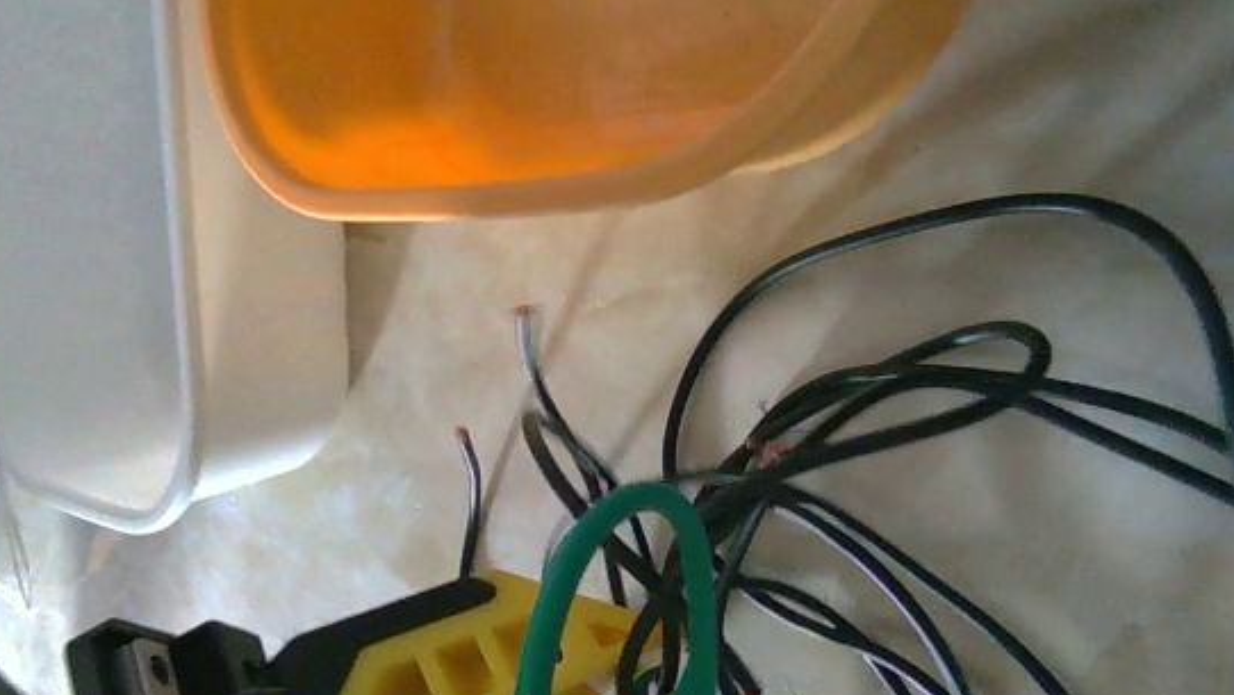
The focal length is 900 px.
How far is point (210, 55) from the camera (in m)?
0.202
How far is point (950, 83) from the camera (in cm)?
16.4
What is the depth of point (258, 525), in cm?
33.9
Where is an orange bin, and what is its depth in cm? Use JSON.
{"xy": [435, 53], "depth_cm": 23.5}
